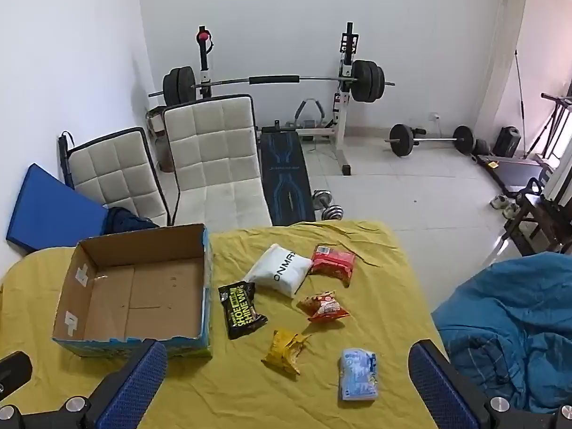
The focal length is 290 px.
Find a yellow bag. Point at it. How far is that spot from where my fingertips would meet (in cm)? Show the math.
Where the fingertips would meet: at (288, 336), depth ≈ 12.9 cm
Yellow bag: at (285, 351), depth ≈ 49.1 cm
Ahead = object depth − fingertip depth = 49.1 − 12.9 = 36.2 cm
Right of the fingertips ≈ -0.2 cm
Down from the fingertips ≈ 13.0 cm
Distance = √(ahead² + right² + down²) = √(36.2² + (-0.2)² + 13.0²) = 38.5 cm
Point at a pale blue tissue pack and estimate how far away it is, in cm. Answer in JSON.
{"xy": [358, 380], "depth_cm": 45.5}
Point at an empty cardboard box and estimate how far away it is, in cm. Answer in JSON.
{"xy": [139, 297], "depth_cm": 58.5}
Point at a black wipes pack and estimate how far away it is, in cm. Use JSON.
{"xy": [241, 311], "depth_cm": 56.7}
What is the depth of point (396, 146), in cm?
221.2
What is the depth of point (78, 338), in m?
0.50
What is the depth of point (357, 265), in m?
0.65
